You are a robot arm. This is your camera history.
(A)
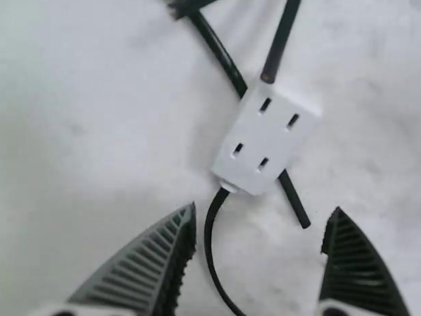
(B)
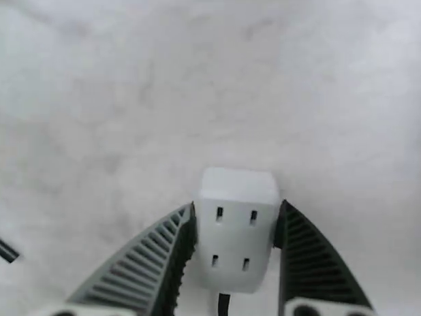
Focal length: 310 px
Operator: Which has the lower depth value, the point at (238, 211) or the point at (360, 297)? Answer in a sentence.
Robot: The point at (360, 297) is nearer the lens.
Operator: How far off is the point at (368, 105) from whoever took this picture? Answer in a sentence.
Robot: It's 11.2 cm away.
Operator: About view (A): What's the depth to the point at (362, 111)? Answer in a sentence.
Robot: The camera is 13.7 cm from the point at (362, 111).
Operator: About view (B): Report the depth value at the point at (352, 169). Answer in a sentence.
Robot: It's about 12.2 cm away.
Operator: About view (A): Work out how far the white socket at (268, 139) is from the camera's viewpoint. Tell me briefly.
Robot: About 12.8 cm from the camera.
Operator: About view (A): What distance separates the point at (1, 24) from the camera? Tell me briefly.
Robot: Around 13.8 cm.
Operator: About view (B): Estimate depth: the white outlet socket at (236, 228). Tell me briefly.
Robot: Around 11.0 cm.
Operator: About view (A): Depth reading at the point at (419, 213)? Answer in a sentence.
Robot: I'd say 15.1 cm.
